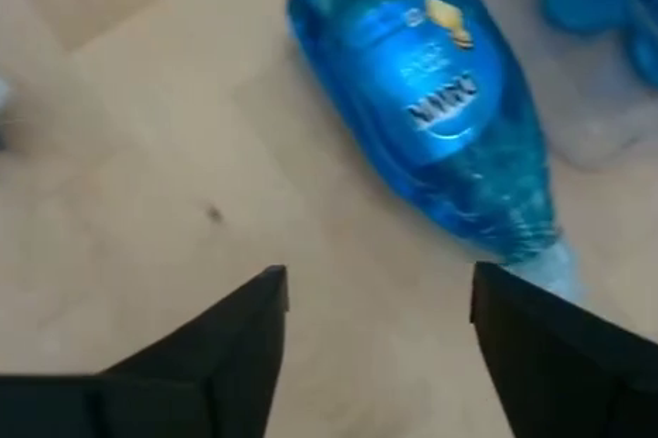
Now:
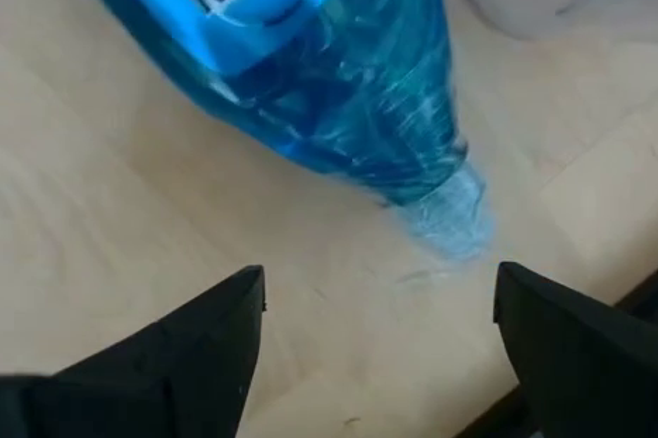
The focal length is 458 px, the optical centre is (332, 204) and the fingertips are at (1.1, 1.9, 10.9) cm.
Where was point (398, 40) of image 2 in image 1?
[520, 156]
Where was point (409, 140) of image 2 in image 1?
[523, 215]
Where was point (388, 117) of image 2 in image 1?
[511, 201]
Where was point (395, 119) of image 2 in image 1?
[516, 202]
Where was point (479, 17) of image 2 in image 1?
[560, 155]
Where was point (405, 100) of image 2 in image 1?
[522, 192]
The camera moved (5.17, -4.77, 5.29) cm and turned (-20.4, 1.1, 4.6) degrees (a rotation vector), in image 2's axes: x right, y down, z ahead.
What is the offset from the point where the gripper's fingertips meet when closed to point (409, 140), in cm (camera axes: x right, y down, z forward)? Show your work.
Same point in image 1: (523, 215)
Lens distortion: small
Corrected for the turn = (523, 215) rotated by (20.4, -1.1, -4.6) degrees = (518, 30)
Disparity in y = 30 - 140 = -110 px
Pixels from centre = 30 - 204 = -174 px
Depth = (focal length * move down - pixels from centre * move ahead) / disparity = (458 * (-4.77) - (-174) * 5.29) / (-110) = (-2184.66 - (-920.46)) / (-110) = -1264.2 / (-110) = 11.5 cm
Right of the camera = (x - centre x) * depth / focal length = (409 - 332) * 11.5 / 458 = 1.9 cm
Down from the camera = (y - centre y) * depth / focal length = (140 - 204) * 11.5 / 458 = -1.6 cm
From the fingertips = (right, down, depth) - fingertips = (1.9, -1.6, 11.5) - (1.1, 1.9, 10.9) = (0.8, -3.5, 0.6) cm
Would the fingertips close on that exact spot? no
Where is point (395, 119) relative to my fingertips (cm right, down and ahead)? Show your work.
Same point in image 1: (516, 202)
Lens distortion: small
Corrected for the turn = (516, 202) rotated by (20.4, -1.1, -4.6) degrees = (511, 16)
Disparity in x = 511 - 395 = 116 px
Pixels from centre = 511 - 332 = 179 px
Depth = (focal length * move right - pixels from centre * move ahead) / disparity = (458 * 5.17 - 179 * 5.29) / 116 = (2367.86 - 946.91) / 116 = 1420.95 / 116 = 12.2 cm
Right of the camera = (x - centre x) * depth / focal length = (395 - 332) * 12.2 / 458 = 1.7 cm
Down from the camera = (y - centre y) * depth / focal length = (119 - 204) * 12.2 / 458 = -2.3 cm
From the fingertips = (right, down, depth) - fingertips = (1.7, -2.3, 12.2) - (1.1, 1.9, 10.9) = (0.6, -4.2, 1.3) cm
Would the fingertips close on that exact spot? no
